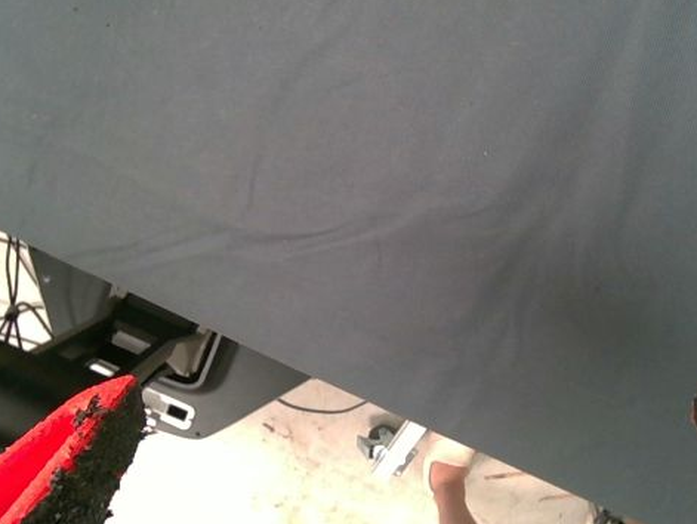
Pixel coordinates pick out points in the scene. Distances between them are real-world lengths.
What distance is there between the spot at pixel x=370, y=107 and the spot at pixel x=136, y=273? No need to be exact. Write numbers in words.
seventeen centimetres

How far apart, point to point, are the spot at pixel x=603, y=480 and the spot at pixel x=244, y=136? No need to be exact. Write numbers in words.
thirty-one centimetres

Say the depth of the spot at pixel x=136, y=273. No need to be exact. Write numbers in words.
thirty-five centimetres

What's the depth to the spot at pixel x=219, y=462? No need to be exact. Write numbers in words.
one hundred fifty-four centimetres

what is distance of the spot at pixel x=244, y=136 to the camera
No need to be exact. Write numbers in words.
thirty-one centimetres

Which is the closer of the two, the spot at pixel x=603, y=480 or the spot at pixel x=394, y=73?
the spot at pixel x=394, y=73

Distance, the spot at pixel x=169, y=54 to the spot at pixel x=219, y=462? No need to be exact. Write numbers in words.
one hundred forty-one centimetres

